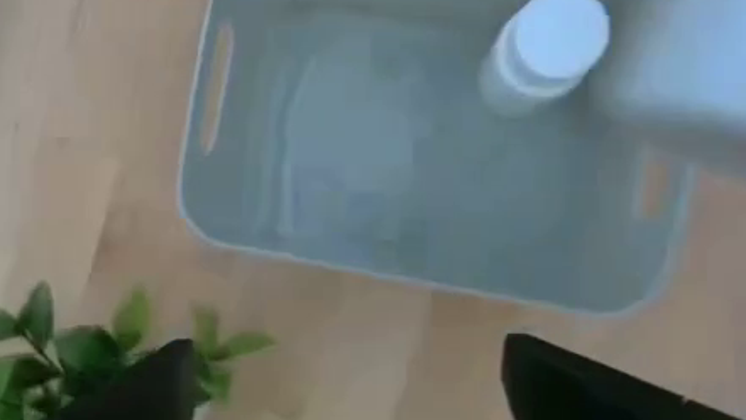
To bring the bottle near (545, 39) horizontally closer to the small potted plant near (73, 363), is moving it leftward in the image the wrong way?
No.
If the bottle near (545, 39) tows the small potted plant near (73, 363) behind it, which way is the pair heading in the image, left or right?
Right.
If the photo were a map with north at the top, would the bottle near (545, 39) be north of the small potted plant near (73, 363)?
Yes.
